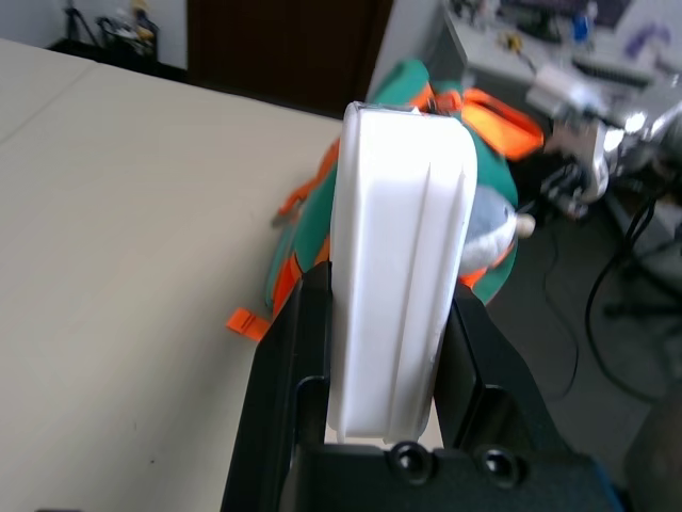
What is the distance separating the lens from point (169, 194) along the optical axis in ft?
1.757

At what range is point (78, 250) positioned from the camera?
44.7cm

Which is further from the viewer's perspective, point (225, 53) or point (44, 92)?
point (225, 53)

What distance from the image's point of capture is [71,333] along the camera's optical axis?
1.260 feet

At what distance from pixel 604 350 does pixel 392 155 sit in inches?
78.48

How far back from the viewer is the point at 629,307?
6.223 feet

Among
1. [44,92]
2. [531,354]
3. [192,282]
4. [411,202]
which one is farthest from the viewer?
[531,354]

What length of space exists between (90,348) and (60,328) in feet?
0.122

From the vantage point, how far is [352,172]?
8.8 centimetres

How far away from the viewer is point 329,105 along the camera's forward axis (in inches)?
91.56

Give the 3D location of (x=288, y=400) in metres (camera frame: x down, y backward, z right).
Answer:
(0.026, -0.076, -0.009)

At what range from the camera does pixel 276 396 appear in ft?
0.253

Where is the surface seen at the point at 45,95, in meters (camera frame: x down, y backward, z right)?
(-0.244, -0.626, -0.443)

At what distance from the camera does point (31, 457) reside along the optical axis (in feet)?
1.033

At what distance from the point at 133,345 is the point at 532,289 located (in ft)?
6.021

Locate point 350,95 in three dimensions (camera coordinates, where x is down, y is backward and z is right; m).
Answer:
(-0.885, -2.285, 0.050)

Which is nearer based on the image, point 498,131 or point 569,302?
point 498,131

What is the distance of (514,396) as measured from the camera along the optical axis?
0.080 m

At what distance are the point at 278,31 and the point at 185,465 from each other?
7.070 feet

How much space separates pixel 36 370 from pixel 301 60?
2.115 metres

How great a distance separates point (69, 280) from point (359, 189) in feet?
1.429

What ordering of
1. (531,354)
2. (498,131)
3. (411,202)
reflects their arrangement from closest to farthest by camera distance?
(411,202) < (498,131) < (531,354)

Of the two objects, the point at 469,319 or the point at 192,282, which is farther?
the point at 192,282
